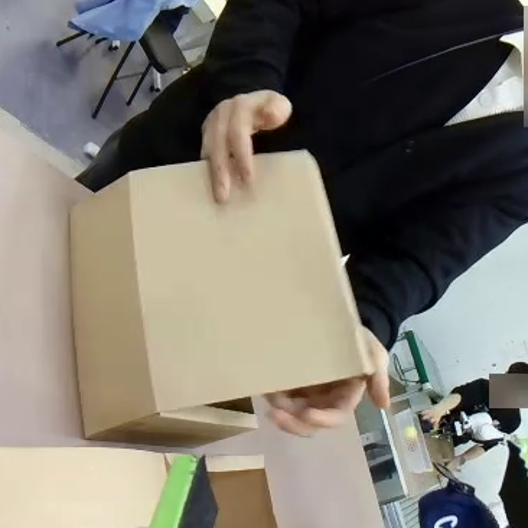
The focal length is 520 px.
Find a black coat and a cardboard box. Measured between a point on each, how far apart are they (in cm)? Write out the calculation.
Black coat: at (427, 195), depth: about 69.8 cm
Cardboard box: at (207, 302), depth: about 46.1 cm
Offset in the image plane: about 29.0 cm
Depth offset = 69.8 - 46.1 = 23.7 cm
Total distance = sqrt(offset in the image plane^2 + depth offset^2) = sqrt(29.0^2 + 23.7^2) = 37.5 cm
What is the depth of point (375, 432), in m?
2.24
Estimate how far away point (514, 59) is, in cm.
60.7
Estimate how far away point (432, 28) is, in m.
0.58
